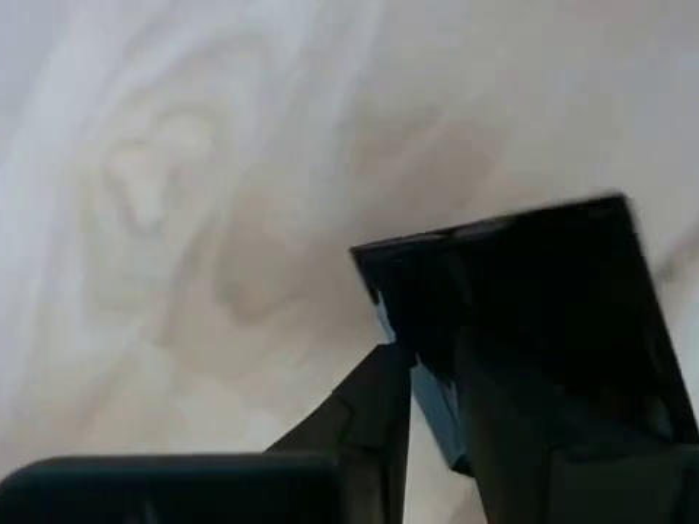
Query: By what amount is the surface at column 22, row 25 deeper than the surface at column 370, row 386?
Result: 3.0 centimetres
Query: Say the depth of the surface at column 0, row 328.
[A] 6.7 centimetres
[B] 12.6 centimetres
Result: B
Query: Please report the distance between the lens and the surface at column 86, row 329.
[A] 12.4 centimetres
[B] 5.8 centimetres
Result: A
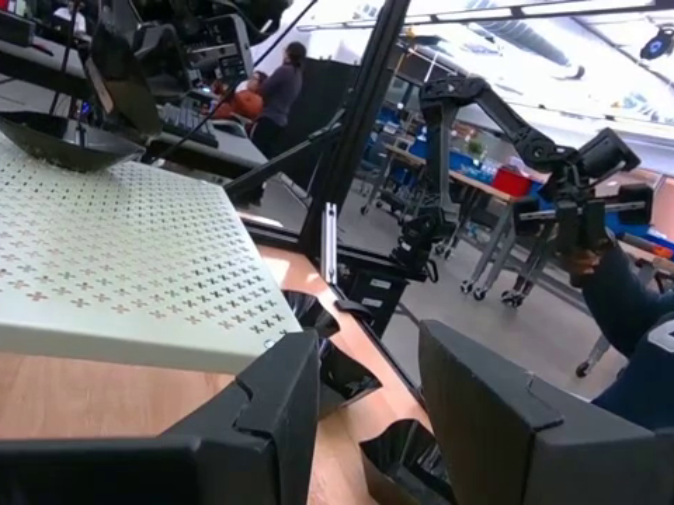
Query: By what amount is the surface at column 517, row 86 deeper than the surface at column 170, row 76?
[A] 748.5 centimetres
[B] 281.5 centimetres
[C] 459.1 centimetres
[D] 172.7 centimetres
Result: C
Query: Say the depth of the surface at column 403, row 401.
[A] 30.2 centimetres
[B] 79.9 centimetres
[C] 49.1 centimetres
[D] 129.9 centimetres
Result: C
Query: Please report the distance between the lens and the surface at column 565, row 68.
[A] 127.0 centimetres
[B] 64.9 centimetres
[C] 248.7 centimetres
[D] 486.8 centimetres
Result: D
